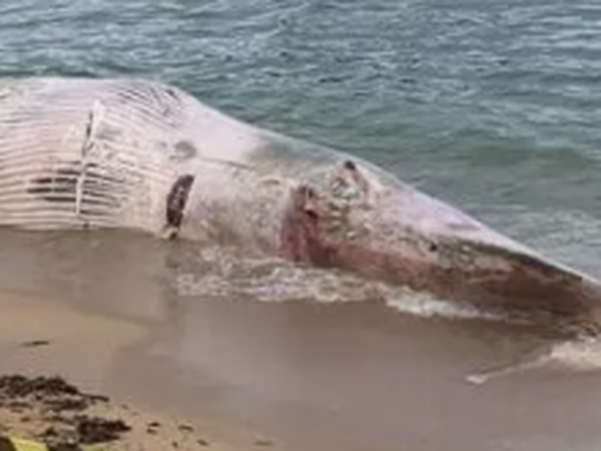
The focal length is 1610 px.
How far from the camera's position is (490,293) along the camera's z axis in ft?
26.8

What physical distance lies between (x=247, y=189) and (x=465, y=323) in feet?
5.55

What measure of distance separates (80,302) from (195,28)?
34.4ft

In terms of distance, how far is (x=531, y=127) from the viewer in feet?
42.2

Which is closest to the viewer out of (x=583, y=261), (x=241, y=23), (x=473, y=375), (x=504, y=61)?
(x=473, y=375)

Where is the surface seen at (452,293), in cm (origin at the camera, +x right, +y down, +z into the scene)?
(77, 35, 831)

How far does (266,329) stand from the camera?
26.7ft

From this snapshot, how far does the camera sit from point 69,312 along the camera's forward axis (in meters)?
8.43

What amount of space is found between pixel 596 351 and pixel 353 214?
5.64 ft

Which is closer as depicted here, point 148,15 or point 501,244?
point 501,244

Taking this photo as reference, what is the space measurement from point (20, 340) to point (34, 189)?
2053 millimetres

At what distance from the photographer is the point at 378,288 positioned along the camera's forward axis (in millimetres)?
8556

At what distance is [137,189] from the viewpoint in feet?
31.4

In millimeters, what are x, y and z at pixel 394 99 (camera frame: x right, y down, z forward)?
(816, -1095, 14085)

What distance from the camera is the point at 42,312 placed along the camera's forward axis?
8.42m

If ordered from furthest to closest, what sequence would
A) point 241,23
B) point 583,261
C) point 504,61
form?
point 241,23 → point 504,61 → point 583,261

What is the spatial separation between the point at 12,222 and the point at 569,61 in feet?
23.2

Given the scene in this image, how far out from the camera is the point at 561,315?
798 cm

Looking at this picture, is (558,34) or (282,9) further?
(282,9)

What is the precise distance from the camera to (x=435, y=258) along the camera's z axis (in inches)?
330

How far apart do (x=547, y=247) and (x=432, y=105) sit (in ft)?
13.5

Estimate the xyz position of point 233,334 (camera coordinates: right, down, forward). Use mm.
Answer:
(-336, 548, 8073)
